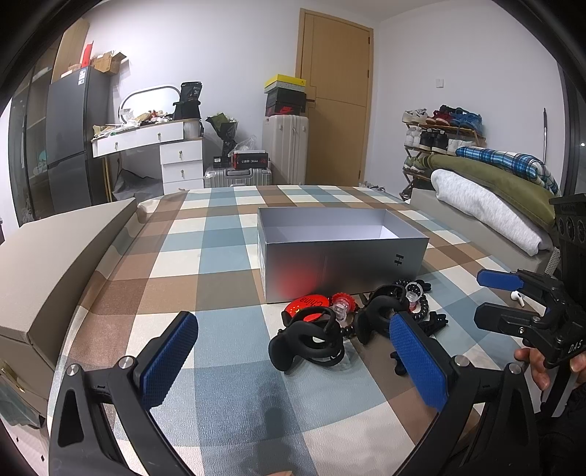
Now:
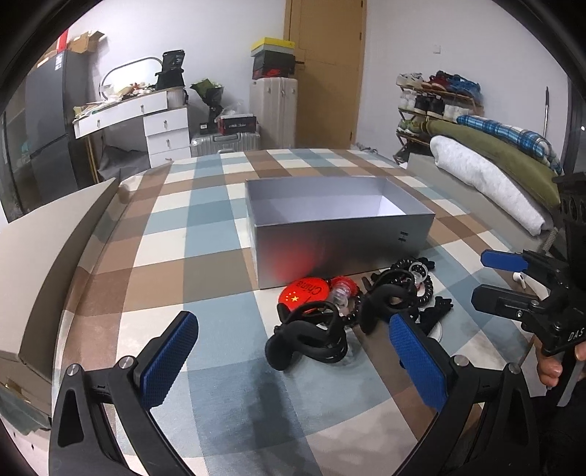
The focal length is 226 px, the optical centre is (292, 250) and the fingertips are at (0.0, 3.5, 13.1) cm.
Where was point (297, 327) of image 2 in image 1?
[299, 328]
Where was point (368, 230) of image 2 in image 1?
[366, 252]
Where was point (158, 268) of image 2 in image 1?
[172, 280]
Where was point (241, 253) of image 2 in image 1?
[251, 273]
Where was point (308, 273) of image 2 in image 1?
[311, 291]
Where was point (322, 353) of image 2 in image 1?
[321, 353]
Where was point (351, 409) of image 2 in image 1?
[347, 409]
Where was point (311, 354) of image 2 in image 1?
[311, 356]
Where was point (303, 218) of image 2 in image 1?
[308, 239]
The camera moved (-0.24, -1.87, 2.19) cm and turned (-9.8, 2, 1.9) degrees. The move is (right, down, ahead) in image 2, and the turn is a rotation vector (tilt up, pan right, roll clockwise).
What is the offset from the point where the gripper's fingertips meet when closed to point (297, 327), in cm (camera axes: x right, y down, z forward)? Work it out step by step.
Match in image 1: (299, 328)
Lens distortion: small
With the camera's turn undone = (299, 328) rotated by (9.8, -2, -1.9) degrees = (293, 287)
Parallax in y = 287 − 327 = -40 px
Pixels from centre = 287 − 250 = 37 px
Depth = (focal length × move down − pixels from centre × move ahead) / parallax = (226 × (-1.87) − 37 × 2.19) / (-40) = (-422.62 − 81.03) / (-40) = -503.65 / (-40) = 12.6 cm
Right of the camera ≈ 0.3 cm
Down from the camera ≈ 4.5 cm
Offset = (right, down, depth) − fingertips = (0.3, 4.5, 12.6) − (0.0, 3.5, 13.1) = (0.3, 1.0, -0.5) cm
Is that point where the fingertips would close? yes
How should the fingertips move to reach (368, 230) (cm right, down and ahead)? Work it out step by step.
Match in image 1: (366, 252)
Lens distortion: small
With the camera's turn undone = (366, 252) rotated by (9.8, -2, -1.9) degrees = (358, 211)
Parallax in y = 211 − 230 = -19 px
Pixels from centre = 211 − 250 = -39 px
Depth = (focal length × move down − pixels from centre × move ahead) / parallax = (226 × (-1.87) − (-39) × 2.19) / (-19) = (-422.62 − (-85.41)) / (-19) = -337.21 / (-19) = 17.7 cm
Right of the camera ≈ 6.2 cm
Down from the camera ≈ -1.6 cm
Offset = (right, down, depth) − fingertips = (6.2, -1.6, 17.7) − (0.0, 3.5, 13.1) = (6.2, -5.1, 4.6) cm
Is that point where the fingertips would close? no
